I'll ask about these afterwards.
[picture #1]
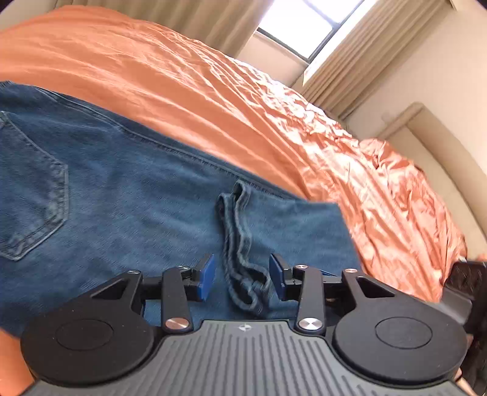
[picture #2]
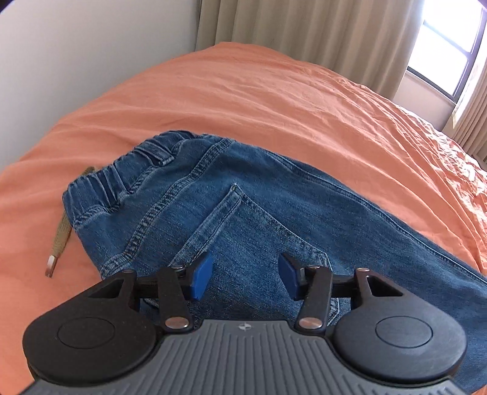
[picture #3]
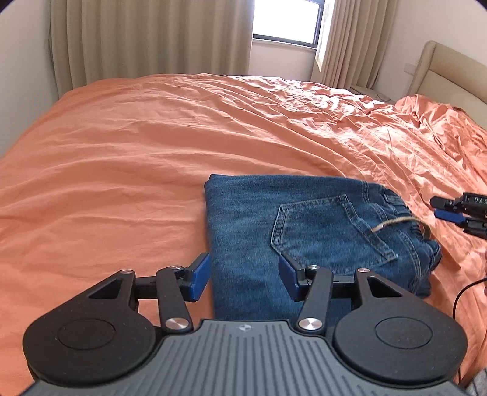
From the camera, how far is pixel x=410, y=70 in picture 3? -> 124.1 centimeters
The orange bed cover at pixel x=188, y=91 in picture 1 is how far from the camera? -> 41.2 centimeters
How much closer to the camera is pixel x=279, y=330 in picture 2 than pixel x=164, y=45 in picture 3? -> 109.7 centimeters
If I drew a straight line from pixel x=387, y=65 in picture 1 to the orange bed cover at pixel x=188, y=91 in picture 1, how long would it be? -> 204.0 centimeters
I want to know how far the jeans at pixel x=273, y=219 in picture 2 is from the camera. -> 23.3 centimeters
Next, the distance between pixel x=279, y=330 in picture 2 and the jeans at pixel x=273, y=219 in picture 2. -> 17.7 centimeters
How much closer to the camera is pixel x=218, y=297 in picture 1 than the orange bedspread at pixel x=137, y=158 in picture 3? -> 17.5 centimeters
